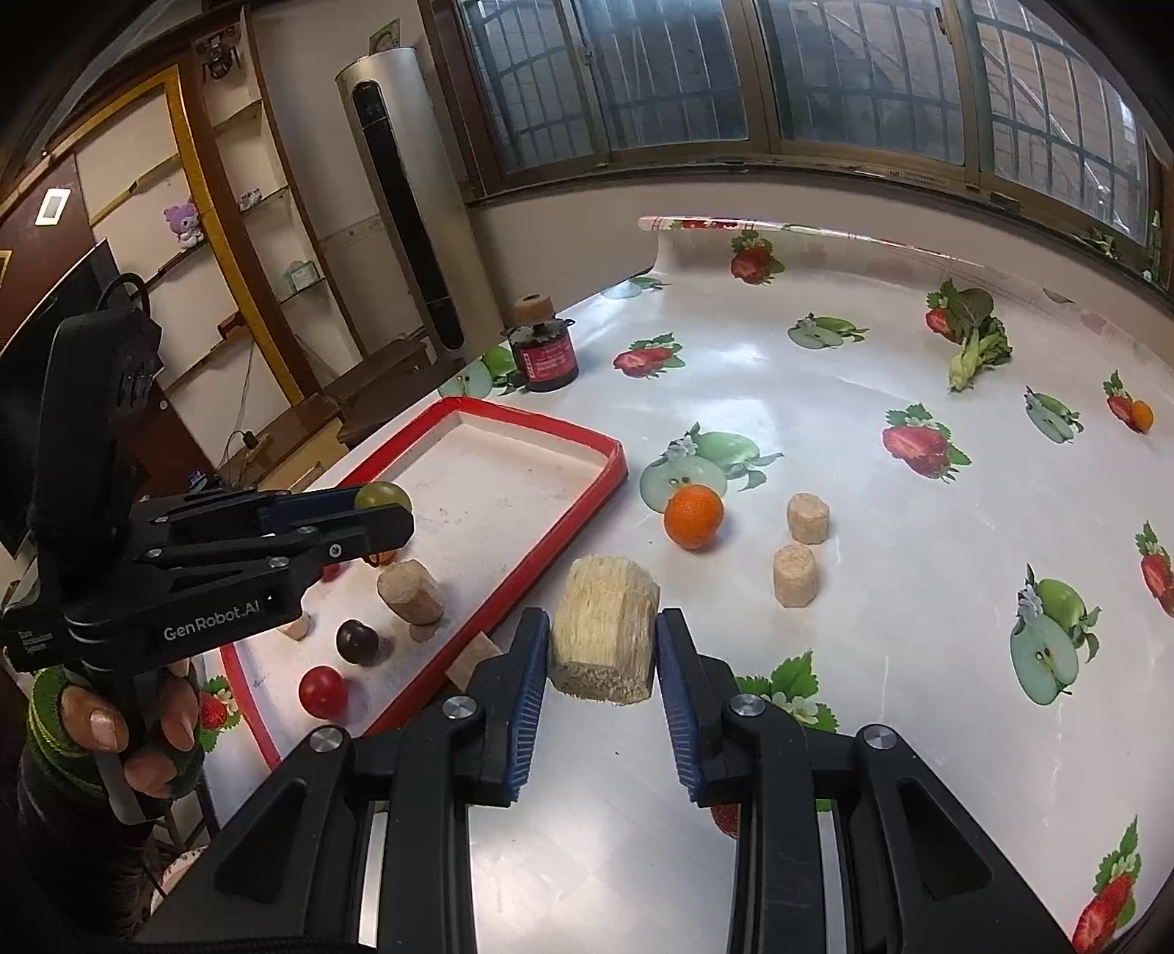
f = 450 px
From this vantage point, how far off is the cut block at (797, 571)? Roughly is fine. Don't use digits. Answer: Twenty-one centimetres.
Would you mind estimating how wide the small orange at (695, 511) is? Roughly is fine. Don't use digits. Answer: Three centimetres.
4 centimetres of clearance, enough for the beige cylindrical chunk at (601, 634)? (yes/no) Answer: Yes.
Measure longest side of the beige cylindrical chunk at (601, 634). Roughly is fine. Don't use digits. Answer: Four centimetres.
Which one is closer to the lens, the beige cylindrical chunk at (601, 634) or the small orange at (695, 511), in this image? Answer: The beige cylindrical chunk.
